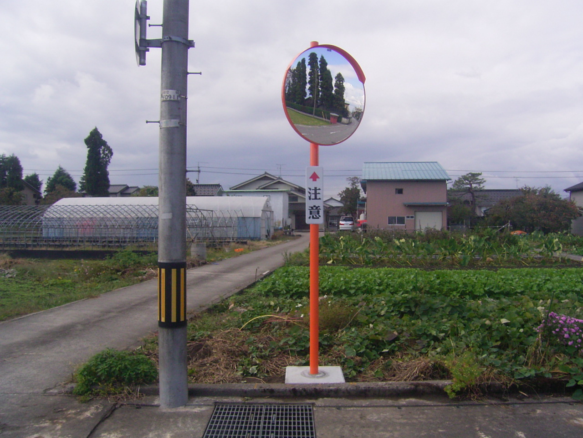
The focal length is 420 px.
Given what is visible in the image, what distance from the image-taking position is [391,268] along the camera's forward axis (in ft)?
36.8

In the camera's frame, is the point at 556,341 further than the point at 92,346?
No

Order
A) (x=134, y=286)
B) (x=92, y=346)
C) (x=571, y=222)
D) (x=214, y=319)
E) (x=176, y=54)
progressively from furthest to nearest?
(x=571, y=222) > (x=134, y=286) > (x=214, y=319) > (x=92, y=346) > (x=176, y=54)

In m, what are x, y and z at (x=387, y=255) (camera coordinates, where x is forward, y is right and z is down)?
(14.25, 3.25, 1.24)

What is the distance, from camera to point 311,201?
4.12 metres

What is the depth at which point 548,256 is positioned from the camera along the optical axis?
1480 cm

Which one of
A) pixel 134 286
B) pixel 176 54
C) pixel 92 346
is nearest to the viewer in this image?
pixel 176 54

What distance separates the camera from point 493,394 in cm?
388

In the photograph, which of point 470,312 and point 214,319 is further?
point 214,319

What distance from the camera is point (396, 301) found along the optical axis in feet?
19.6

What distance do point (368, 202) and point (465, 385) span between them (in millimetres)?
31817

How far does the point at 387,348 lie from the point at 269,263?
1081 centimetres

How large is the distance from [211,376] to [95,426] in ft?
3.94

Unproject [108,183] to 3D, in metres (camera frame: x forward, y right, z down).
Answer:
(45.75, -19.92, -3.89)

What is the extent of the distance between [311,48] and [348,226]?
3630 cm

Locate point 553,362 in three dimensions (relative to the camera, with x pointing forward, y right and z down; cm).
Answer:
(408, 253, 139)

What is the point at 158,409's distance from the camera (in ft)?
11.8

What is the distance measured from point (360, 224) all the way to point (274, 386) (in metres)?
36.4

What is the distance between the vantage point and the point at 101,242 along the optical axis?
22891 millimetres

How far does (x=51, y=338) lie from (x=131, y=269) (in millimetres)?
7468

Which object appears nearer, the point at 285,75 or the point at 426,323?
the point at 285,75

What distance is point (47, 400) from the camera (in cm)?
383

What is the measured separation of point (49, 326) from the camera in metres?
6.34
